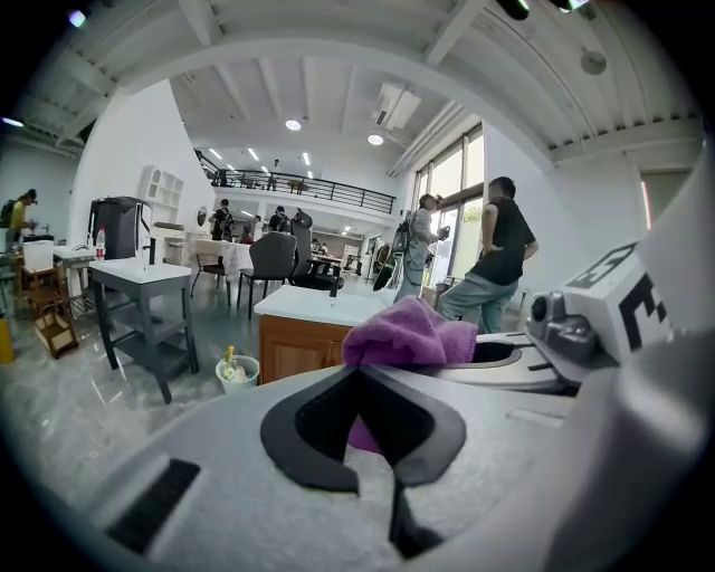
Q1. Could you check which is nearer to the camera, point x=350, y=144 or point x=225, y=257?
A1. Looks like point x=225, y=257.

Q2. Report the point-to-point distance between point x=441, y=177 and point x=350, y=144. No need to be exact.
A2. I get 3.4 metres.

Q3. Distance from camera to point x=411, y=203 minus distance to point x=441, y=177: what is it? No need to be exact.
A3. 1.4 metres more distance.

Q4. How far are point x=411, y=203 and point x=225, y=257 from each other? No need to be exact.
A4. Best guess: 5.8 metres.

